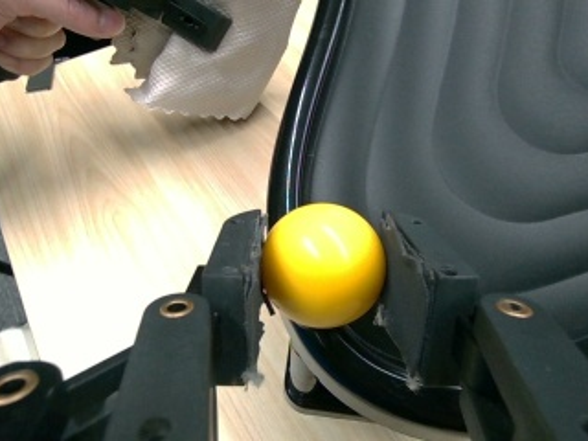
### How far away from the viewer does the cloth sit? [centimetres] Leave out the unit.
27.2

### Give a pixel on the yellow ball, and its distance along the optical axis in centimetres.
(322, 265), 9.0 centimetres

